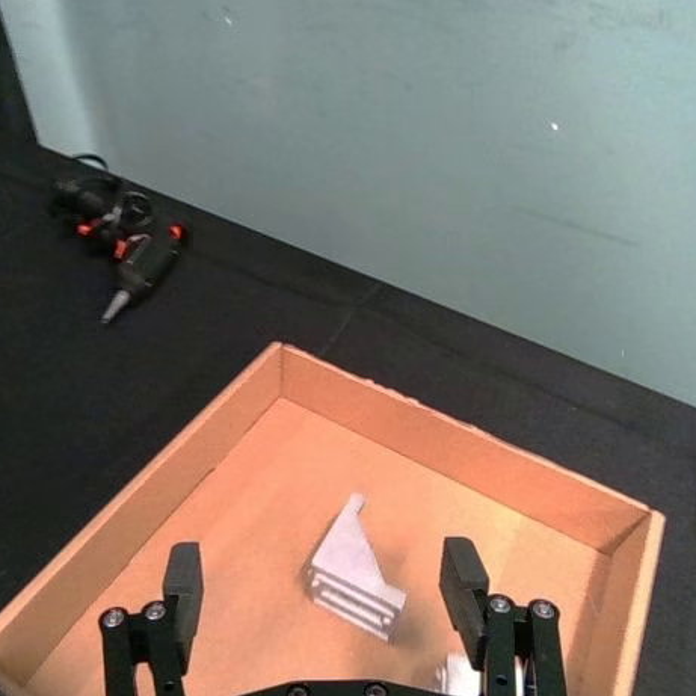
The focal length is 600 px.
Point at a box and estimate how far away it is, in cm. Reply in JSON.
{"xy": [252, 480], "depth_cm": 30.9}
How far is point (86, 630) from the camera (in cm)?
25.0
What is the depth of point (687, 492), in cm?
31.3
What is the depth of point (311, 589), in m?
0.26
